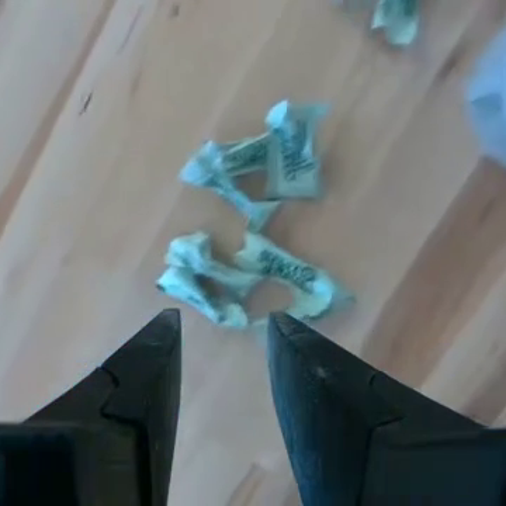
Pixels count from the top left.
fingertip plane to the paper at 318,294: 13.5 cm.
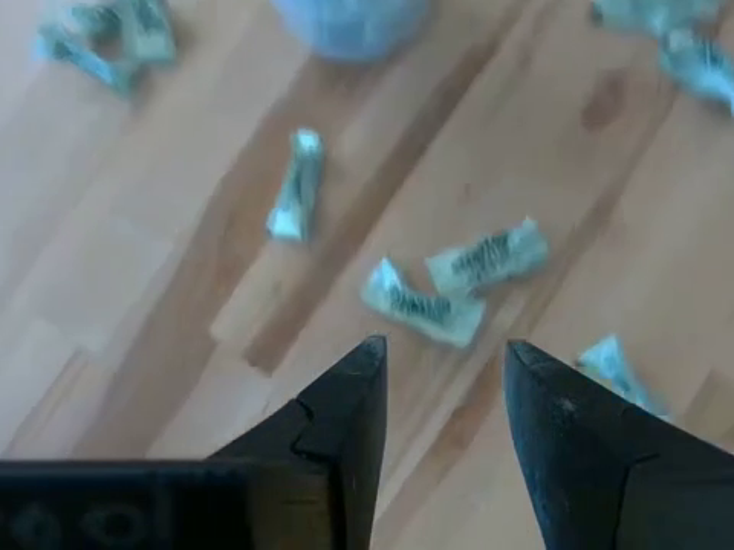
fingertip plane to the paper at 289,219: 16.4 cm.
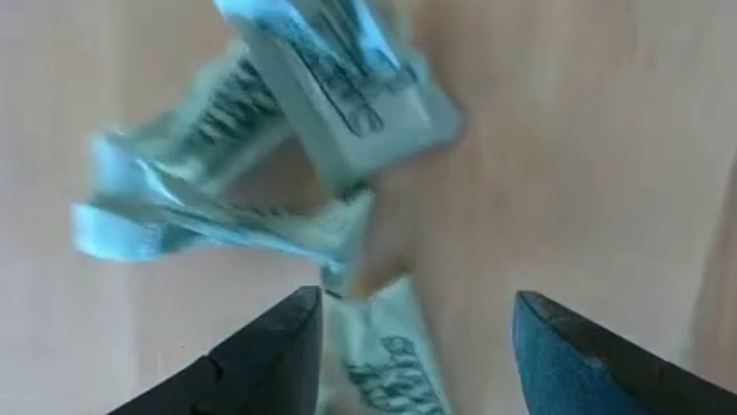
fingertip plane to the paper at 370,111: 1.2 cm.
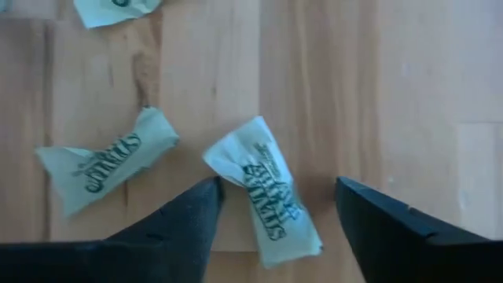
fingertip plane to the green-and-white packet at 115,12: 2.8 cm.
